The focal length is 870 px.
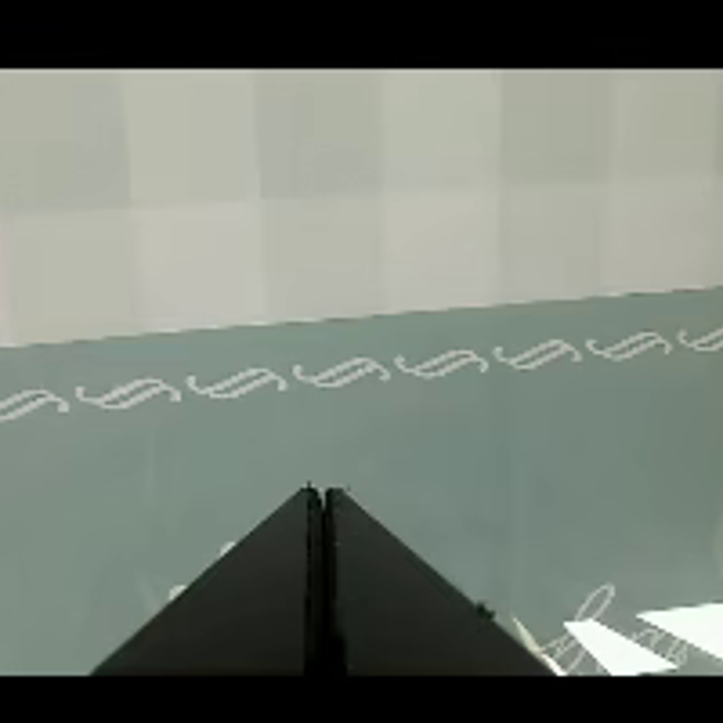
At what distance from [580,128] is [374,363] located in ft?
0.341

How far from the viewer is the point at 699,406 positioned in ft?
1.071

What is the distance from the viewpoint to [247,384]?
28.4 cm

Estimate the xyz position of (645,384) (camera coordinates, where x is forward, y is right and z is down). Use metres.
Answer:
(0.319, 0.103, 0.009)

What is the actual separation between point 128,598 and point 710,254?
236 mm

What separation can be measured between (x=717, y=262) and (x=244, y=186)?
171 millimetres

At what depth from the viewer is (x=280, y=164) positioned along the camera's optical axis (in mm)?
273

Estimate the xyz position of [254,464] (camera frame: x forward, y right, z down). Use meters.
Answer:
(0.290, -0.036, 0.035)

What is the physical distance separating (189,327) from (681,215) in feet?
0.571

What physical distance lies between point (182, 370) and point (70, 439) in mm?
42

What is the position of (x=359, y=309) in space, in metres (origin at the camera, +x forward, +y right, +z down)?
(0.288, -0.001, -0.017)

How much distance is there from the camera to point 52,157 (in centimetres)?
25.7

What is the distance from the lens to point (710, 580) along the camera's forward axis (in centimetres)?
34.3

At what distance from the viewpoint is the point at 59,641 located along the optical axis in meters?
0.287

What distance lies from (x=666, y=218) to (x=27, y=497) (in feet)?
0.772

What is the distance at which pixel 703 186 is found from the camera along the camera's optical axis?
308 mm

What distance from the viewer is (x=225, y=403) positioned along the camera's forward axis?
0.284 metres

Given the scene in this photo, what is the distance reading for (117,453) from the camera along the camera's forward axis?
0.915 ft
